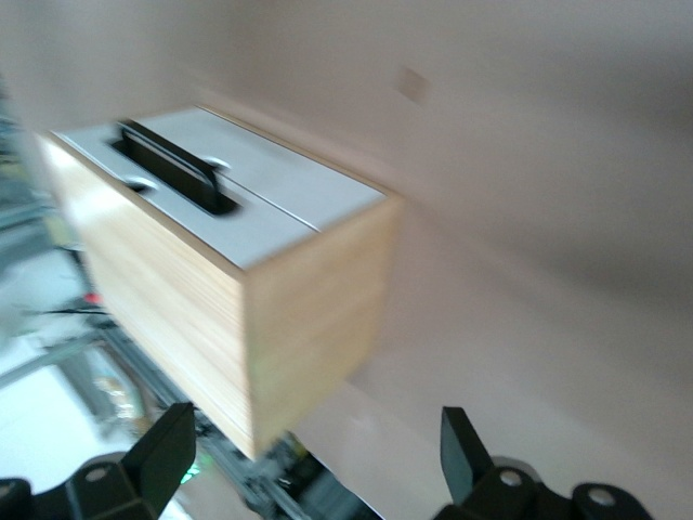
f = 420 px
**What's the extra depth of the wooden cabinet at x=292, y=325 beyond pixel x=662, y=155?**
0.10 m

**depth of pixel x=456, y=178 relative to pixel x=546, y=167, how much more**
0.05 m

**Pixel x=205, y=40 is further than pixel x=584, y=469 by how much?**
0.11 m

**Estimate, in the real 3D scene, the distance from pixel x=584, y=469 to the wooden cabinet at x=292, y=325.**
0.33 m

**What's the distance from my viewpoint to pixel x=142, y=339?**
0.52 m

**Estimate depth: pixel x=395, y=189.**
0.43 m

